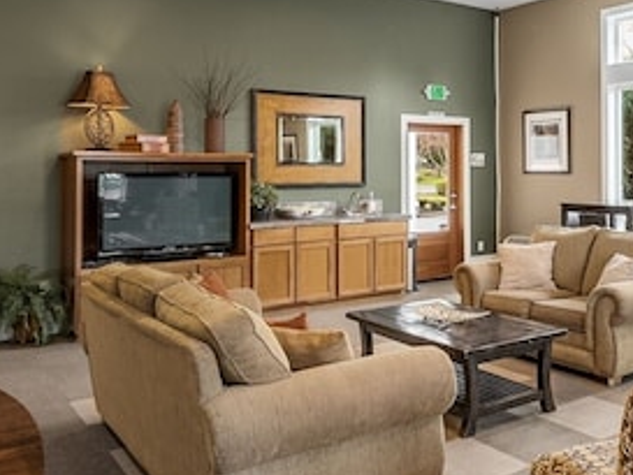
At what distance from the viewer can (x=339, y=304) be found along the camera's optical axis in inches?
295

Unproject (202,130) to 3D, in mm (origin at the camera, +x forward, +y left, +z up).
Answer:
(7294, 1066, 1080)

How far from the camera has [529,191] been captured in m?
8.54

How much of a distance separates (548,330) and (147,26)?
4.89 m

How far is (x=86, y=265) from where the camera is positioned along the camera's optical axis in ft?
21.7

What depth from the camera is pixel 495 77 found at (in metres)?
8.87

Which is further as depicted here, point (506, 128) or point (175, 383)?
point (506, 128)

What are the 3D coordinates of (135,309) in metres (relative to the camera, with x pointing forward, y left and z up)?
(3.39, 0.75, -0.29)

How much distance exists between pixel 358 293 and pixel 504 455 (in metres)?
4.21

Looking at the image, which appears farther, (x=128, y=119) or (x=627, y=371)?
(x=128, y=119)

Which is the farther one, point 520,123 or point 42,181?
point 520,123

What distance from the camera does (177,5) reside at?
707 cm

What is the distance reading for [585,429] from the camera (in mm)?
3648

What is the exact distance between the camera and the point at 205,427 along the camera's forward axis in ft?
8.44

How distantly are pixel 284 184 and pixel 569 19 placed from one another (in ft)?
12.6

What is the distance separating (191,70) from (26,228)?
1992 millimetres

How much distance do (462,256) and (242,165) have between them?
3.24 metres

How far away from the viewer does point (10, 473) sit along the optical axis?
12.7ft

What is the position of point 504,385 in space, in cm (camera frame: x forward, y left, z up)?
(418, -113, -88)

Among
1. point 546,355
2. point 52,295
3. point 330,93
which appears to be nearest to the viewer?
point 546,355

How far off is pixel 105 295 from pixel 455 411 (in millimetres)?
1882

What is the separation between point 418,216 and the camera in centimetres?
858

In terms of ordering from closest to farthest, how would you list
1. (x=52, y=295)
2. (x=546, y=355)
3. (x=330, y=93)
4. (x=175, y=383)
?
(x=175, y=383)
(x=546, y=355)
(x=52, y=295)
(x=330, y=93)
